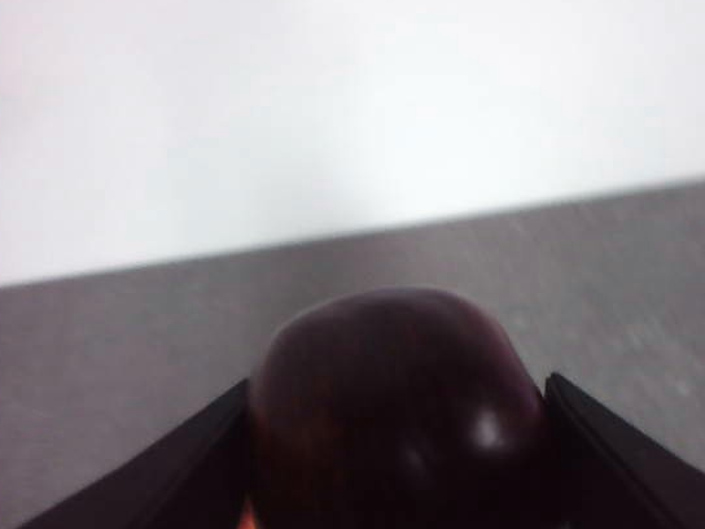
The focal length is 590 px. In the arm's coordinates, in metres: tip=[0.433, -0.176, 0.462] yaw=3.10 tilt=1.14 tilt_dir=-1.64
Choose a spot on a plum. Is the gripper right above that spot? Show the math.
Plum: at (402, 427)
Going straight down, the gripper lands at: (409, 393)
Error right in the picture ≈ -0.003 m
Error up in the picture ≈ -0.023 m
Picture right, in the arm's axes = (cos(yaw), sin(yaw)) = (cos(3.10), sin(3.10)) = (-0.999, 0.042)
Picture up, in the arm's axes = (-sin(yaw), cos(yaw)) = (-0.042, -0.999)
Move = error right × picture right + error up × picture up = -0.003 × (-0.999, 0.042) + (-0.023) × (-0.042, -0.999) = (0.004, 0.023) m
Goal = tip + move = (0.433, -0.176) + (0.004, 0.023) = (0.437, -0.153) m
Length of the move = √(0.004² + 0.023²) = 0.023 m
Lined up (within 0.02 m)? 0.023 ≥ 0.02, so no
